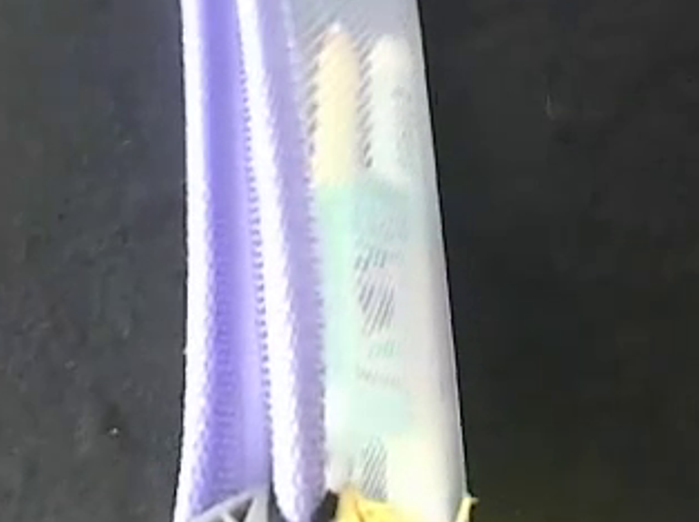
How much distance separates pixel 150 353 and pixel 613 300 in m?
0.12

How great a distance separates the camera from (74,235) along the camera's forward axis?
29.8cm

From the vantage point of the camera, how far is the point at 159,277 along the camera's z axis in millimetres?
286

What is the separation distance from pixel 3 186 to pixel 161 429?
0.10 metres

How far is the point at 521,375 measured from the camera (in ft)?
0.79

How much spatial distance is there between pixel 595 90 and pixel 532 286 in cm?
5.2

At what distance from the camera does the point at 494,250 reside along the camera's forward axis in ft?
0.81

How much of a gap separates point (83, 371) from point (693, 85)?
0.18 metres

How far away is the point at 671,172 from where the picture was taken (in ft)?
0.79

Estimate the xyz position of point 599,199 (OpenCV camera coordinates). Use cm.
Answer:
(6.0, -1.5, 24.3)

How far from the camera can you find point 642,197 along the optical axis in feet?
0.79

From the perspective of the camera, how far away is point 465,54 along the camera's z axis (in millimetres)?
265

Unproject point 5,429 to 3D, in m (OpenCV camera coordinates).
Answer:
(-0.097, 0.047, 0.285)

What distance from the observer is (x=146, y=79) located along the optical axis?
30.7 cm

